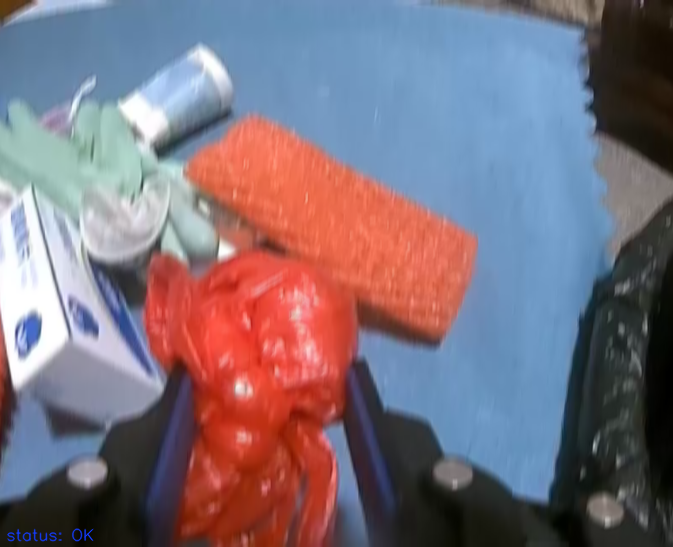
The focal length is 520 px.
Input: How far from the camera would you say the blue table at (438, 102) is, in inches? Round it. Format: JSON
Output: {"result_in": 14}
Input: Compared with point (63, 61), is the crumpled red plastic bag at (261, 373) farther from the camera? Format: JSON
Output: {"result": false}
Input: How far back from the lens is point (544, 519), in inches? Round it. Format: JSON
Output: {"result_in": 3}
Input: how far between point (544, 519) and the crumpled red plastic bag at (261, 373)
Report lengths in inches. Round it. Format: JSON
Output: {"result_in": 3}
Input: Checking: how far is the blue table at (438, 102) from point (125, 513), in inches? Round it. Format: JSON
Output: {"result_in": 14}
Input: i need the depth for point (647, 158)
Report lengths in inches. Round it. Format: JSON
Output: {"result_in": 45}
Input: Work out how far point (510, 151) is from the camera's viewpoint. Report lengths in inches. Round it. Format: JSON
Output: {"result_in": 12}
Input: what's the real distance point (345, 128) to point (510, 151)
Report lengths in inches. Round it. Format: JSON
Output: {"result_in": 4}
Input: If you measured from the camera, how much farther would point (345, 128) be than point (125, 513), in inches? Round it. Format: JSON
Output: {"result_in": 11}
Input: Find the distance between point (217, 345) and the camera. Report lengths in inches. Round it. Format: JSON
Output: {"result_in": 4}
